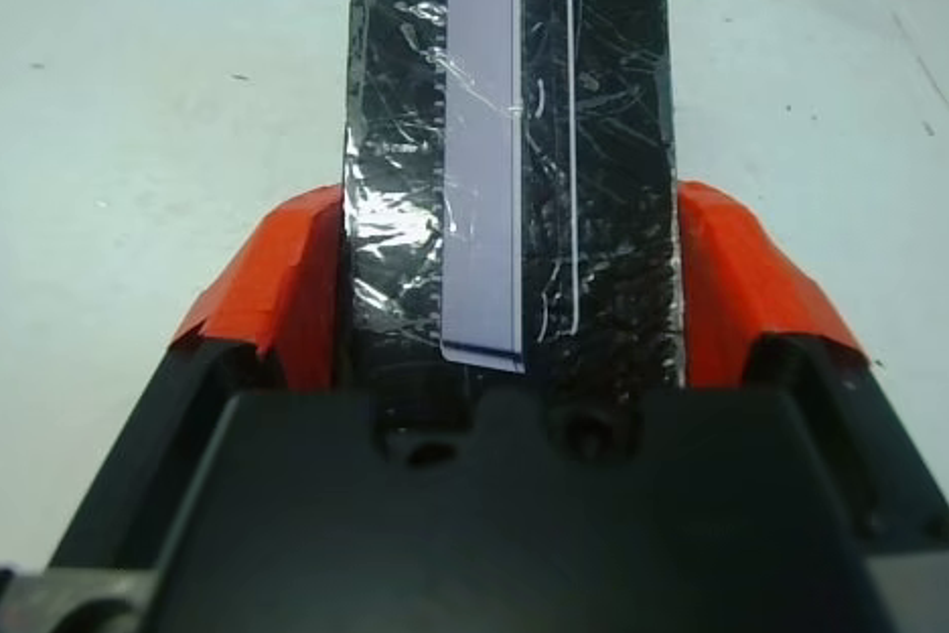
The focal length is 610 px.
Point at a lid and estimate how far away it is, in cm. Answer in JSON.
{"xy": [505, 49], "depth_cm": 11.3}
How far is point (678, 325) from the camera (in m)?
0.104
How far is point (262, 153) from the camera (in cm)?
15.7
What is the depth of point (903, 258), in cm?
19.3
